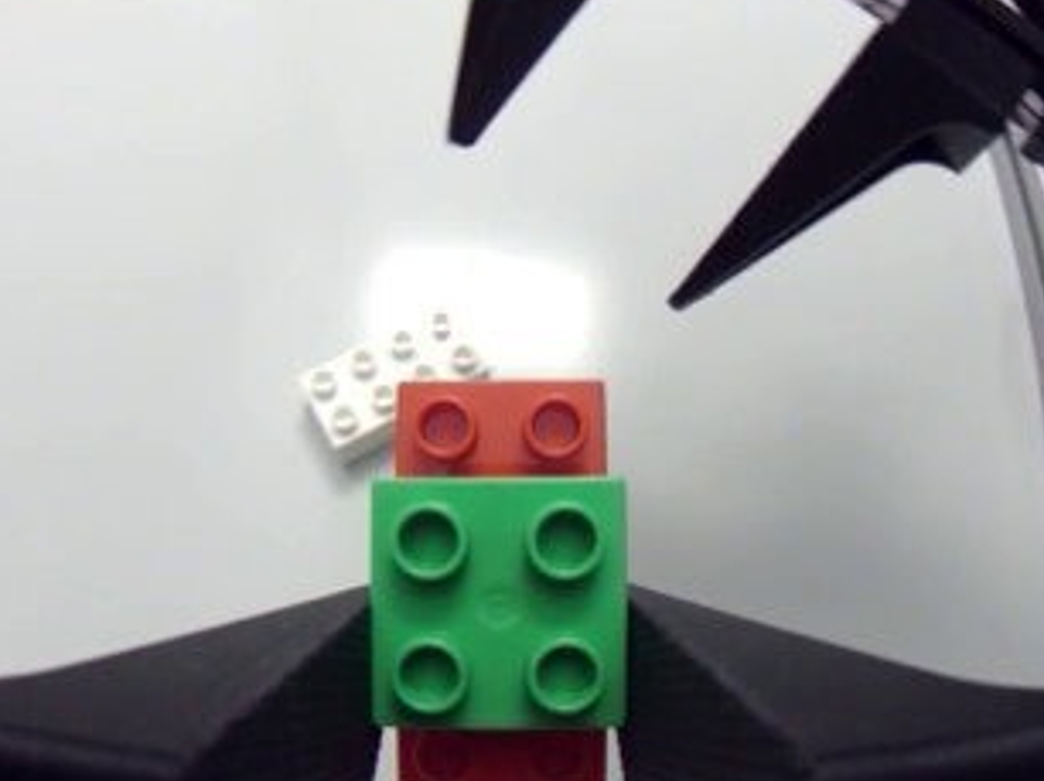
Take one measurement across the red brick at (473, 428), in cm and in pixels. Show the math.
Actual span ~ 3.2 cm
Edge pixels: (397, 428), (605, 428)
Span in the image = 605 - 397 = 208 px
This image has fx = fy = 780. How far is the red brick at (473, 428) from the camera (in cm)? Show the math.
Depth = focal length * actual span / span in the image = 780 * 3.2 / 208 = 12.0 cm
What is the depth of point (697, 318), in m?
0.314
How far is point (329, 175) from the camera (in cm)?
33.7
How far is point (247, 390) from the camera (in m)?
0.291
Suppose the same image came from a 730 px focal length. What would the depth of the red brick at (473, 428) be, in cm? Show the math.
Depth = focal length * actual span / span in the image = 730 * 3.2 / 208 = 11.2 cm
